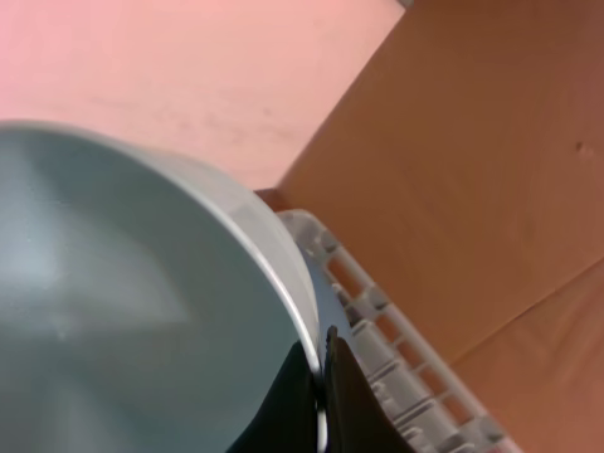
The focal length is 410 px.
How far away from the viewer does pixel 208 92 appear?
432 millimetres

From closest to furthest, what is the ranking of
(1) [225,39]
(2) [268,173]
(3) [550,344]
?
(1) [225,39]
(3) [550,344]
(2) [268,173]

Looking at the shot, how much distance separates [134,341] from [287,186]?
0.59 m

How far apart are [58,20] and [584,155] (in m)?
0.55

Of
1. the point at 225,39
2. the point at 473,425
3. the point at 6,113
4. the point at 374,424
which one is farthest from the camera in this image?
the point at 473,425

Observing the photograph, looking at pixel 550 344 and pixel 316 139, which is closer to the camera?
pixel 550 344

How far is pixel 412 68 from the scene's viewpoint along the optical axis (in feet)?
1.91

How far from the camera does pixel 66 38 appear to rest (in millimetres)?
292

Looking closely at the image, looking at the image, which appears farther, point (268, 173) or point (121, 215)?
point (268, 173)

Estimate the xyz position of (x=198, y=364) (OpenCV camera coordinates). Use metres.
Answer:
(-0.037, 0.049, 0.144)

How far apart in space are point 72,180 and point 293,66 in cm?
42.1

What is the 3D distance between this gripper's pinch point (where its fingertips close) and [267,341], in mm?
39

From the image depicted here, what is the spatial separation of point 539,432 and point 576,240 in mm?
268

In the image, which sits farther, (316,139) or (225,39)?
(316,139)

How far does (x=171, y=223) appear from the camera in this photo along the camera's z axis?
12.8 centimetres

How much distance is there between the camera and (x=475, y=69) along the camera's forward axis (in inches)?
21.19

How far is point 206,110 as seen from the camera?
1.481 feet

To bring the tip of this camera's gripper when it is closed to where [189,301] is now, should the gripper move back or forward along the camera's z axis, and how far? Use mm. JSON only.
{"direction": "forward", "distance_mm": 44}

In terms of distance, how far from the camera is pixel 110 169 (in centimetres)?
12.2

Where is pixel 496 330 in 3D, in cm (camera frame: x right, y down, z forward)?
(27.1, 14.5, 56.3)

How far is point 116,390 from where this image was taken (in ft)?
0.49

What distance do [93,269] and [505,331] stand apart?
560 mm

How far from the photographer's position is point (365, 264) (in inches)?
26.01

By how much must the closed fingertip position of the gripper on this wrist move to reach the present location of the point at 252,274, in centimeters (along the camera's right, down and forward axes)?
(-1.7, -2.0, 3.1)

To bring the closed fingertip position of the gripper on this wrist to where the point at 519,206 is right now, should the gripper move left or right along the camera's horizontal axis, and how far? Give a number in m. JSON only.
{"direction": "right", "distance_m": 0.284}

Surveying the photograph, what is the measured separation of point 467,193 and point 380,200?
0.426 feet

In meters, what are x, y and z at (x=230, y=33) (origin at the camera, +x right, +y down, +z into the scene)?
(-0.068, -0.186, 0.392)
